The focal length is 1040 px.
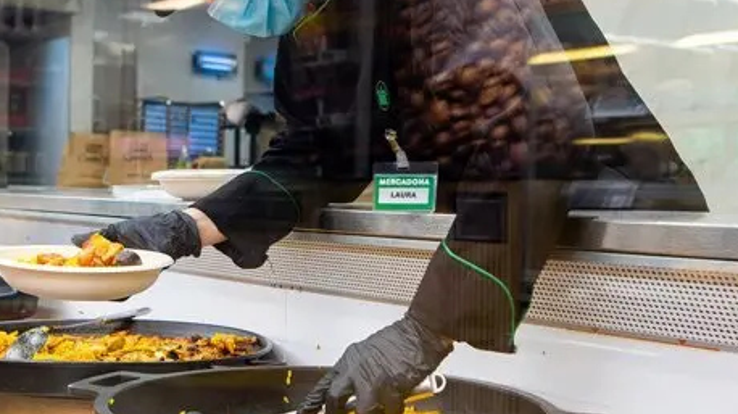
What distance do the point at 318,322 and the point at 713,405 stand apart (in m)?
0.80

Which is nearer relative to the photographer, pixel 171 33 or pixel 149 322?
pixel 149 322

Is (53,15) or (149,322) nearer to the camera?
(149,322)

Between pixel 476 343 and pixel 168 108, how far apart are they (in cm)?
313

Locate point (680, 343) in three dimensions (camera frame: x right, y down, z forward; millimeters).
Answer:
(373, 163, 1268)

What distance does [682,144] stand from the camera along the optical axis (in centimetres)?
368

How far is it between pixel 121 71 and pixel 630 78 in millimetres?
3359

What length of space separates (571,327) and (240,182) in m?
0.75

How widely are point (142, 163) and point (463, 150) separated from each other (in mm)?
3097

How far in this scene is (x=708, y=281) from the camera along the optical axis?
1.23 metres

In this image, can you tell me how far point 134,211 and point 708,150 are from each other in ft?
7.11

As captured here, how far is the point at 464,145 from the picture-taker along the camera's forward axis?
1.47m

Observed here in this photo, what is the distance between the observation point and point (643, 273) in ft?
4.28

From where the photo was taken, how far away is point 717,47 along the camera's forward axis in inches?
143

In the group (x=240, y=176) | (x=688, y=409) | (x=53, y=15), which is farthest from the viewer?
(x=53, y=15)

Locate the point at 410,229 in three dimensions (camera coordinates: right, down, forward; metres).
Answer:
(0.06, 0.03, 1.63)

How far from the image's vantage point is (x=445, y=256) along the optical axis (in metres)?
1.34

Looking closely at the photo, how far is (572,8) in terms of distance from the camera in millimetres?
1769

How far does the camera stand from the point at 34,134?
6775mm

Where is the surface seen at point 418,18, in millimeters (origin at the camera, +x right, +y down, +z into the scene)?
(78, -301, 1644)

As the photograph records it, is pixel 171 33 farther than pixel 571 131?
Yes

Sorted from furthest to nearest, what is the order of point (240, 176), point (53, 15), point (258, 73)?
point (53, 15) > point (258, 73) > point (240, 176)

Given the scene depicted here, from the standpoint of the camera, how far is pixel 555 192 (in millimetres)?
1379
